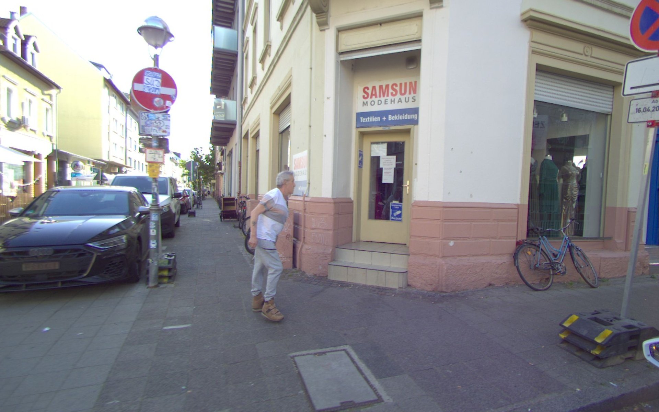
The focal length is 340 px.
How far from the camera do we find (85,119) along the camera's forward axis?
35021 millimetres

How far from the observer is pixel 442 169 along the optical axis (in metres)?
4.89

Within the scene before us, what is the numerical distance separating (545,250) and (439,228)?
1999mm

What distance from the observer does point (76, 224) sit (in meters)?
4.31

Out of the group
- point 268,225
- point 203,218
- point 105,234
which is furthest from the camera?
point 203,218

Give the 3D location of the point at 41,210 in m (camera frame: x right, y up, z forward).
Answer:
(-3.69, -0.02, 4.29)

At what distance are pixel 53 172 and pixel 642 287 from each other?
31527mm

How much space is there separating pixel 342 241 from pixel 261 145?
5611mm

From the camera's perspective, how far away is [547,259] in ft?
17.4

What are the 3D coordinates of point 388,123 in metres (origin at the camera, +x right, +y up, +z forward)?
(1.00, 1.44, 5.96)

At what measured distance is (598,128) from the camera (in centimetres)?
656

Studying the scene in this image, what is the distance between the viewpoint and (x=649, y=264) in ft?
21.8

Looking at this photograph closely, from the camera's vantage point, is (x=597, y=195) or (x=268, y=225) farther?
(x=597, y=195)

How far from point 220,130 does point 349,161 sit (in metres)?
15.6

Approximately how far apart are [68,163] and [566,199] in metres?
32.7

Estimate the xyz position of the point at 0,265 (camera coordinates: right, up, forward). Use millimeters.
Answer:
(-3768, -626, 3836)

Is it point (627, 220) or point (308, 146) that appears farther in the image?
point (627, 220)

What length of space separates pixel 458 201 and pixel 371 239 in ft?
6.39

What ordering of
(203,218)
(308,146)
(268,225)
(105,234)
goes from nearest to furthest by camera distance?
1. (268,225)
2. (105,234)
3. (308,146)
4. (203,218)

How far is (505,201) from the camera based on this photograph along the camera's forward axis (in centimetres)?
529

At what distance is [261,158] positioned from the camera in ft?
34.8

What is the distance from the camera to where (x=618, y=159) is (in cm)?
628

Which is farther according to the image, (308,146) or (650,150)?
(650,150)
